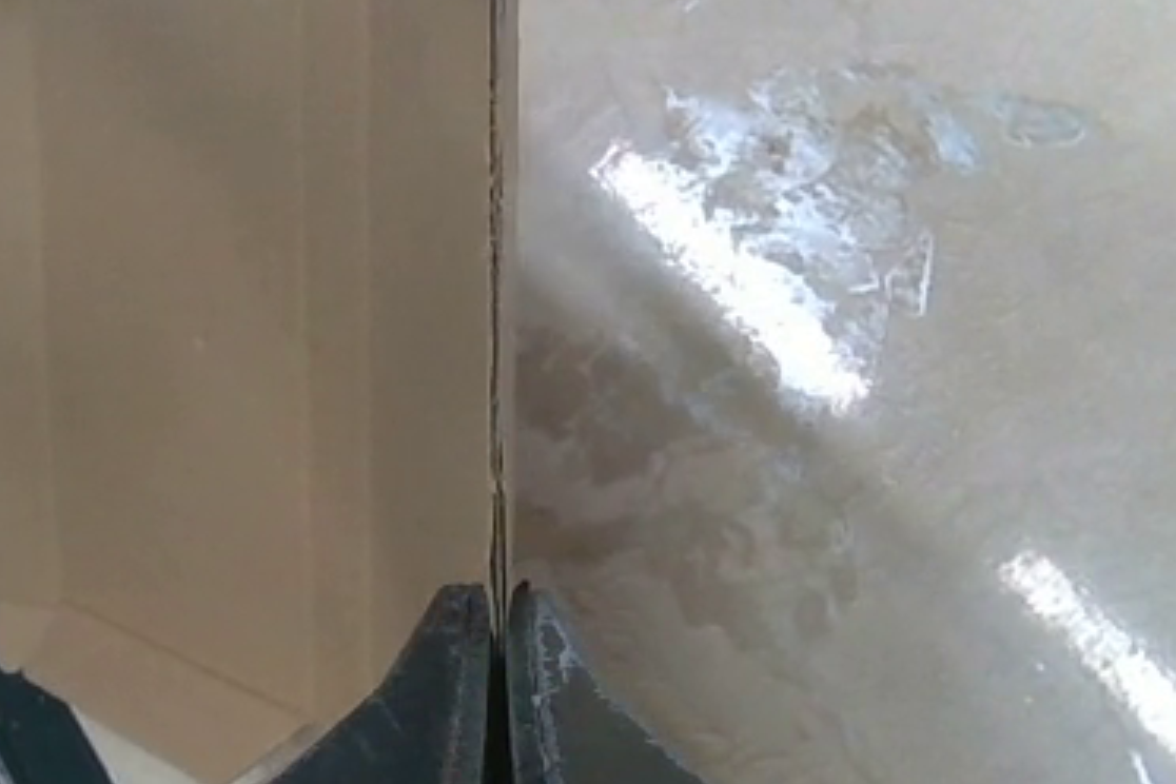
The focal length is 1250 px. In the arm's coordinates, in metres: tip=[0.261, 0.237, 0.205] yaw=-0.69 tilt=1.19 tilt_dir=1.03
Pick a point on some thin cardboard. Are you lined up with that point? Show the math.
Thin cardboard: at (229, 112)
Where the gripper would land if it went straight down: (761, 726)
Error right in the image ≈ -0.061 m
Error up in the image ≈ 0.096 m
Image right, in the arm's axes = (cos(yaw), sin(yaw)) = (cos(-0.69), sin(-0.69)) = (0.771, -0.637)
Image up, in the arm's axes = (-sin(yaw), cos(yaw)) = (0.637, 0.771)
Move = error right · image right + error up · image up = -0.061 · (0.771, -0.637) + 0.096 · (0.637, 0.771) = (0.014, 0.113) m
New position = tip + move = (0.261, 0.237) + (0.014, 0.113) = (0.275, 0.350) m
Distance to move = √(0.014² + 0.113²) = 0.114 m
Lined up (within 0.02 m)? 0.114 ≥ 0.02, so no
